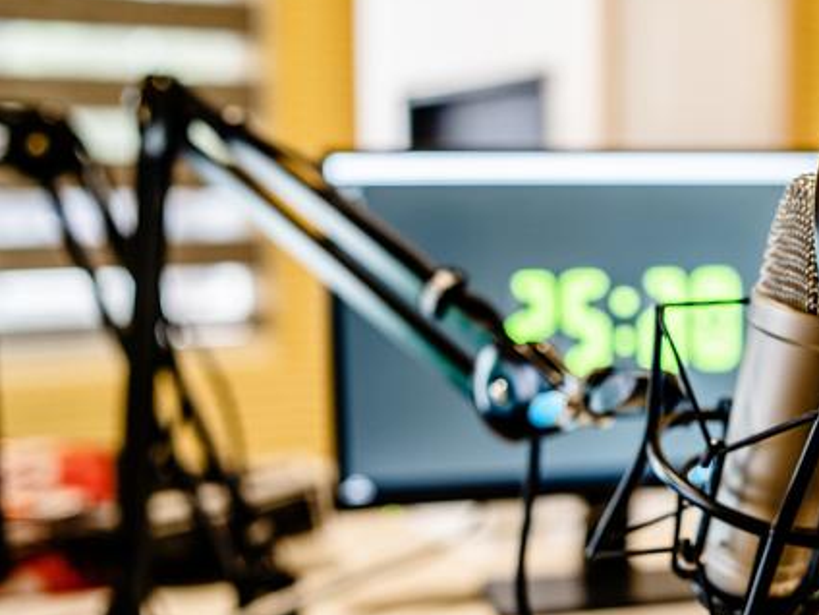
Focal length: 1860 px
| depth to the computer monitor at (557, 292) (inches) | 69 |
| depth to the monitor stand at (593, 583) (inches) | 71 |
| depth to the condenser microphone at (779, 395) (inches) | 36 |
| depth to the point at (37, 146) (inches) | 61 |
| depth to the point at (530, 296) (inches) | 69 |
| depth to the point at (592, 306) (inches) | 70 |
